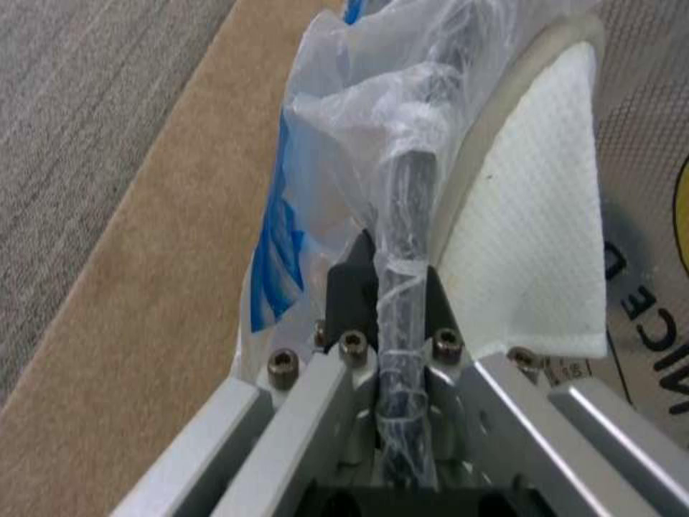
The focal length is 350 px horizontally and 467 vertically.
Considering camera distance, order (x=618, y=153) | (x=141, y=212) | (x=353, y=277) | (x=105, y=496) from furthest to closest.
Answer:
(x=141, y=212)
(x=105, y=496)
(x=618, y=153)
(x=353, y=277)

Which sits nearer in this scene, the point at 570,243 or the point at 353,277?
the point at 353,277

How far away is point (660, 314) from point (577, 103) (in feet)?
0.44

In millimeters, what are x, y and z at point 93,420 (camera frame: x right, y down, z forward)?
(-250, 118, 345)

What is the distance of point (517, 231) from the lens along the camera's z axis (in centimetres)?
14.8

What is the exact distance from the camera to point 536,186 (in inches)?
5.46

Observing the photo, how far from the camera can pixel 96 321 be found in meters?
0.38

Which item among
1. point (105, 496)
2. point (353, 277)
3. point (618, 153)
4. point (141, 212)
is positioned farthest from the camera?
point (141, 212)

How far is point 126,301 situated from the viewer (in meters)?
0.39

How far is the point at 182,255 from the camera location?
1.364ft

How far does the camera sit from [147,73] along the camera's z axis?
510mm

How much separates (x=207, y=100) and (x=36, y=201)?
0.745 feet

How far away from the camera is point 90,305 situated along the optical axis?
38.2 centimetres

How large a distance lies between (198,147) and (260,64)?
14.7cm

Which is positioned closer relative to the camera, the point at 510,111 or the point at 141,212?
the point at 510,111

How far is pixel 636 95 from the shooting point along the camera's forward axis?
0.17m

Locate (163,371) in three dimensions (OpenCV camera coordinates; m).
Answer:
(-0.193, 0.087, 0.369)

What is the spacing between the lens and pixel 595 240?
150mm

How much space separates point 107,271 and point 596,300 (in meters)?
0.45

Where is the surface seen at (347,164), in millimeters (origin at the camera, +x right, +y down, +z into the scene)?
(1, -25, 119)

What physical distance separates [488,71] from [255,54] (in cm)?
50.5

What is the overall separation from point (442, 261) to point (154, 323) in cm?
34.8

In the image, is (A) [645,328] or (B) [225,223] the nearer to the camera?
(A) [645,328]
